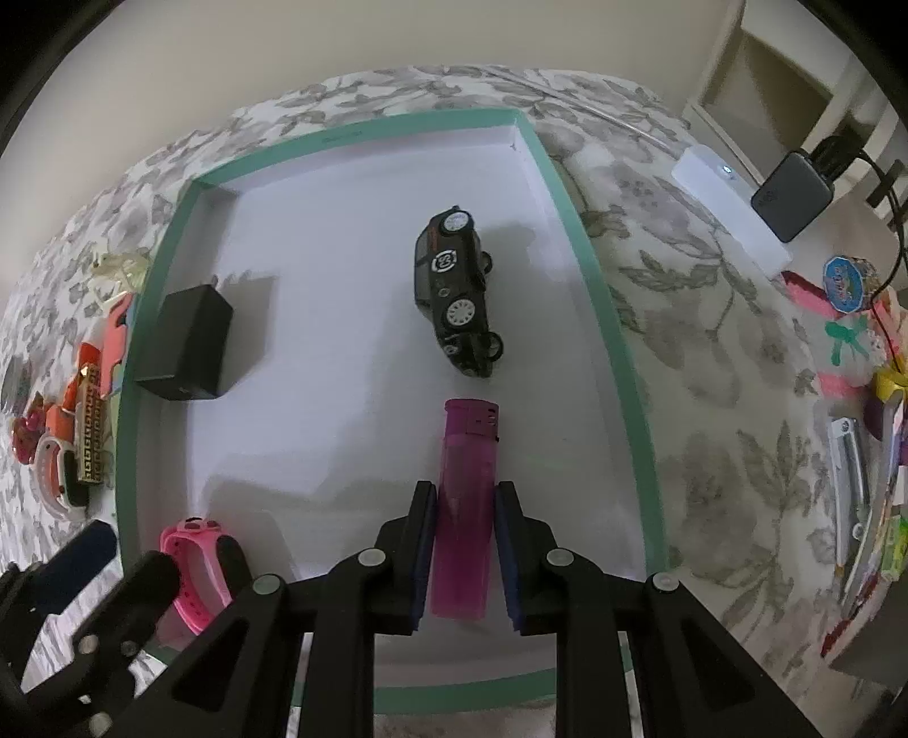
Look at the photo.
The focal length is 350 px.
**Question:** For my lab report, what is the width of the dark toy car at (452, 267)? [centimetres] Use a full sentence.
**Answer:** The width across the dark toy car at (452, 267) works out to 2.7 cm.

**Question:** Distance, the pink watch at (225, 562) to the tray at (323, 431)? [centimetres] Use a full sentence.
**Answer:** The real-world distance between the pink watch at (225, 562) and the tray at (323, 431) is approximately 7.2 cm.

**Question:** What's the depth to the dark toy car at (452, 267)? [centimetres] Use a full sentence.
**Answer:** The range from the camera to the dark toy car at (452, 267) is 12.3 cm.

